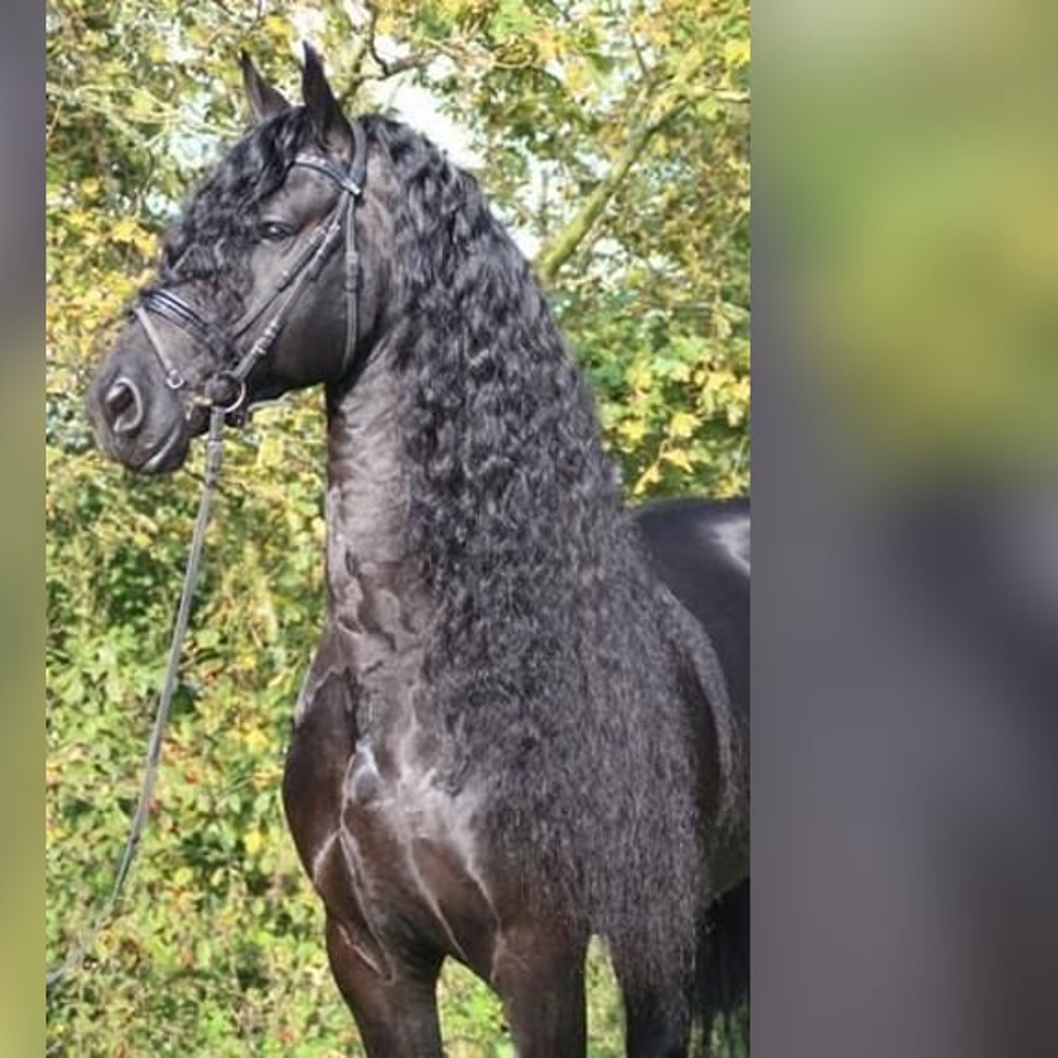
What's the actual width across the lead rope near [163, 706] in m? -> 0.02 meters
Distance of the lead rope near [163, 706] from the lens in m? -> 3.87 meters
